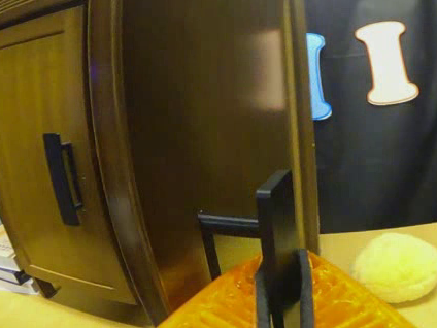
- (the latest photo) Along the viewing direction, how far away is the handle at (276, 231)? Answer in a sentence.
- In camera coordinates, the handle at (276, 231) has a depth of 11.2 cm.
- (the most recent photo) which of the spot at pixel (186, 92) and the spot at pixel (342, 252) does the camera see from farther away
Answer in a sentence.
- Out of the spot at pixel (186, 92) and the spot at pixel (342, 252), the one further from the camera is the spot at pixel (342, 252).
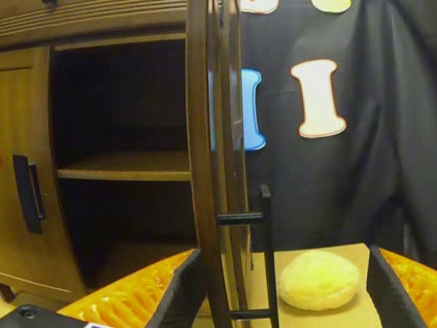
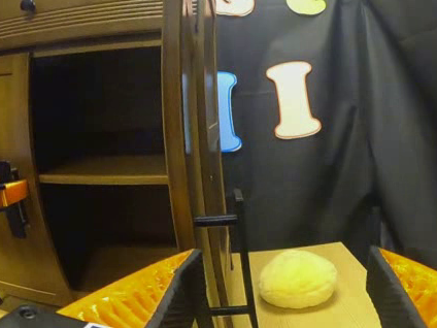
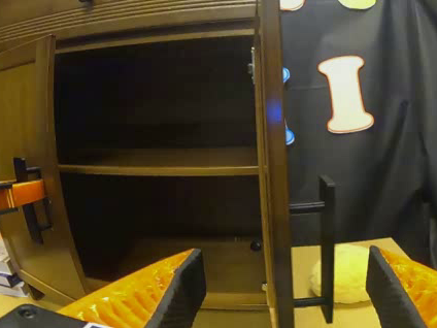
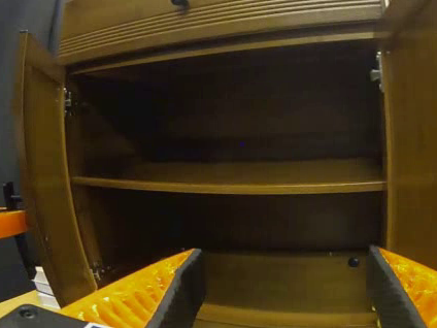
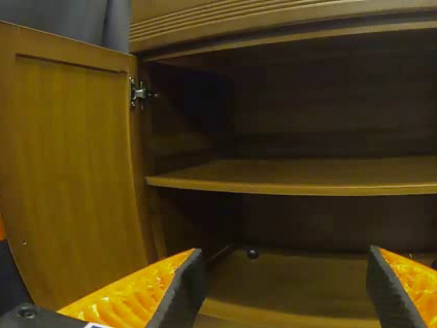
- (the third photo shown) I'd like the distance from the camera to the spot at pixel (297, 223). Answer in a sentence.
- The z-distance from the camera to the spot at pixel (297, 223) is 123.4 cm.
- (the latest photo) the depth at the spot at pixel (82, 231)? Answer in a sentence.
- By my estimate, the spot at pixel (82, 231) is 44.1 cm from the camera.
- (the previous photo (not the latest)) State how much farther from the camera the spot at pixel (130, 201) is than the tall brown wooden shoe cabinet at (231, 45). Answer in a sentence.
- Depth-wise, the spot at pixel (130, 201) exceeds the tall brown wooden shoe cabinet at (231, 45) by 32.8 cm.
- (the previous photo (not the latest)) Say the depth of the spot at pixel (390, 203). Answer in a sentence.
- Measured from the camera, the spot at pixel (390, 203) is 35.2 cm away.
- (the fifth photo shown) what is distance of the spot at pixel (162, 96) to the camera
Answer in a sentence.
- The spot at pixel (162, 96) appears at a camera distance of 85.2 cm.
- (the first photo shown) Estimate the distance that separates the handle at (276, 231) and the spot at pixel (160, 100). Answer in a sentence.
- Going straight from the handle at (276, 231) to the spot at pixel (160, 100) covers 7.5 cm.
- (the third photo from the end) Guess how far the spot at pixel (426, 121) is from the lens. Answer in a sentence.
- The camera depth at the spot at pixel (426, 121) is 89.4 cm.
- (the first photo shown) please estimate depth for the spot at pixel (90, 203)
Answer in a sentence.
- Looking through the camera, the spot at pixel (90, 203) is about 44.3 cm away.
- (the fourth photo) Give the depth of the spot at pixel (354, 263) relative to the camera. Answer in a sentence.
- The camera depth at the spot at pixel (354, 263) is 61.1 cm.
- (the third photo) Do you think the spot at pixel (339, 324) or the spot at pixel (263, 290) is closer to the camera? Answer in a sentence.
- When the spot at pixel (339, 324) and the spot at pixel (263, 290) are compared by distance to the camera, the closer is the spot at pixel (339, 324).
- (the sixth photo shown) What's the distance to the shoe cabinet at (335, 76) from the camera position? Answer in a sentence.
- The range from the camera to the shoe cabinet at (335, 76) is 67.1 cm.
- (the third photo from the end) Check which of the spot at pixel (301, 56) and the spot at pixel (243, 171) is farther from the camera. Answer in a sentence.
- Between the spot at pixel (301, 56) and the spot at pixel (243, 171), the object deeper in the scene is the spot at pixel (301, 56).
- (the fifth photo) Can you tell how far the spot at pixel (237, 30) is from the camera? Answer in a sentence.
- The camera depth at the spot at pixel (237, 30) is 40.4 cm.
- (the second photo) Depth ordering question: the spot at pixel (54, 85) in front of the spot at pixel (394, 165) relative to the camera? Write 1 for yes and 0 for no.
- 1
